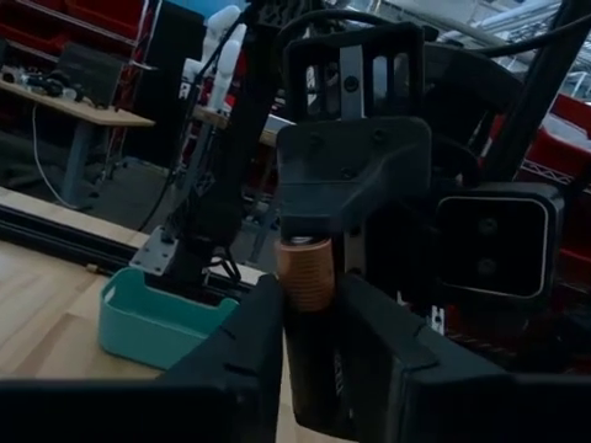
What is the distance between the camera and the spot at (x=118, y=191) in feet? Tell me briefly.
Roughly 10.3 ft.
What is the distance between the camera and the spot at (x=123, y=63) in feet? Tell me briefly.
Roughly 8.9 ft.
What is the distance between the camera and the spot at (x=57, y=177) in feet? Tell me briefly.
Roughly 8.9 ft.
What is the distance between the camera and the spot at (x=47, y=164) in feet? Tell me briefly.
Roughly 9.0 ft.
